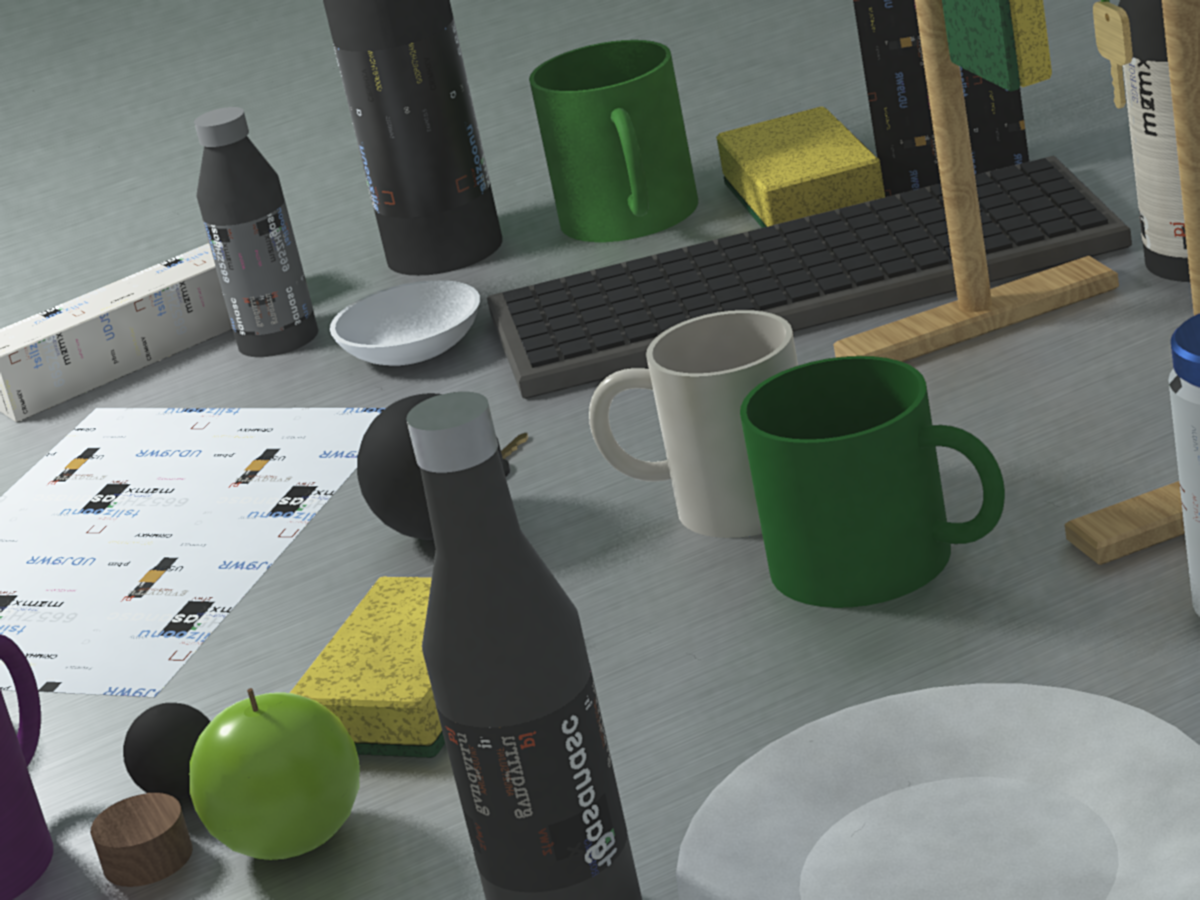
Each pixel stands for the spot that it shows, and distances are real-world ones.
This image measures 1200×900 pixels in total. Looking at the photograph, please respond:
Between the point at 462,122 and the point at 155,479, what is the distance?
0.319 m

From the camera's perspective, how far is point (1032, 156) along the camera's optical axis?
5.577 ft

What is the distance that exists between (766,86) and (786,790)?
0.890 m

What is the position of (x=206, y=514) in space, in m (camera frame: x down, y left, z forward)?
(0.035, 0.212, 1.469)

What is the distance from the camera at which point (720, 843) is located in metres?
1.082

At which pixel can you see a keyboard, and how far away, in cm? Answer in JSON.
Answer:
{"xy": [797, 272], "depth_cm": 156.6}

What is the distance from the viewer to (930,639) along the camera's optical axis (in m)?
1.217

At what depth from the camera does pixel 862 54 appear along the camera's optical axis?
1643 millimetres

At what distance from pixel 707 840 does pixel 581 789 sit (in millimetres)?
84

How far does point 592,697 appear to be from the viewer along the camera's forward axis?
1.021 metres

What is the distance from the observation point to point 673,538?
4.417 ft

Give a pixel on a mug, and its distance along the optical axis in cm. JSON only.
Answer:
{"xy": [614, 140], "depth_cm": 167.5}

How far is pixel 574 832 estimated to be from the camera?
1024mm

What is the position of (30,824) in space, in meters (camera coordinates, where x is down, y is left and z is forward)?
(0.162, 0.246, 1.176)

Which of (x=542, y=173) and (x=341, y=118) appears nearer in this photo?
(x=542, y=173)

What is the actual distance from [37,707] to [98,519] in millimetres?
272

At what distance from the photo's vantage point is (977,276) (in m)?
1.476

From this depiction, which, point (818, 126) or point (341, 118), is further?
point (341, 118)

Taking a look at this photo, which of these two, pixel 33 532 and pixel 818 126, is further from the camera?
pixel 818 126
